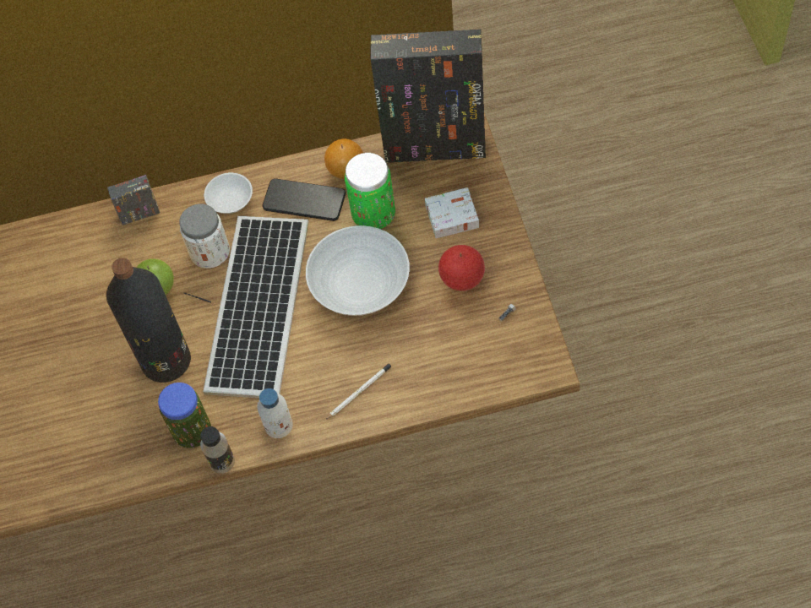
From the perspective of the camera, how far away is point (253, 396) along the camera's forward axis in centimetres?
234.5

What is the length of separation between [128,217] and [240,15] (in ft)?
1.471

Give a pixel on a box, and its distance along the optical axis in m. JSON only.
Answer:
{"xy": [429, 95], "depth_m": 2.404}

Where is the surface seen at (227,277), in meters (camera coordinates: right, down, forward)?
(-0.315, -0.047, 2.459)

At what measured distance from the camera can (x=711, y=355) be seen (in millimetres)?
3215

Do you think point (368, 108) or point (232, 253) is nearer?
point (232, 253)

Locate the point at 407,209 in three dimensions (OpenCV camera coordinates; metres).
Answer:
(0.004, -0.173, 2.522)

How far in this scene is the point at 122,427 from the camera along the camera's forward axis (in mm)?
2340

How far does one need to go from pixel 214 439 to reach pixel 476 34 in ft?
2.630

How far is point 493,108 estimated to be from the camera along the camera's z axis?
11.868 ft

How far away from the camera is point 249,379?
2.353m

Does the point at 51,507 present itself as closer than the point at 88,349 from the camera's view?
Yes

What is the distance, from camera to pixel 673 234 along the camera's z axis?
3.386 meters

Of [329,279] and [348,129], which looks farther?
[348,129]

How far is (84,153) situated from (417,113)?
80.4 cm

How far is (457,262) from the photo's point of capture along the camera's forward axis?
2.372 m

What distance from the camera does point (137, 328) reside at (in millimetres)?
2214

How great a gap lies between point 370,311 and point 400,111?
0.365m
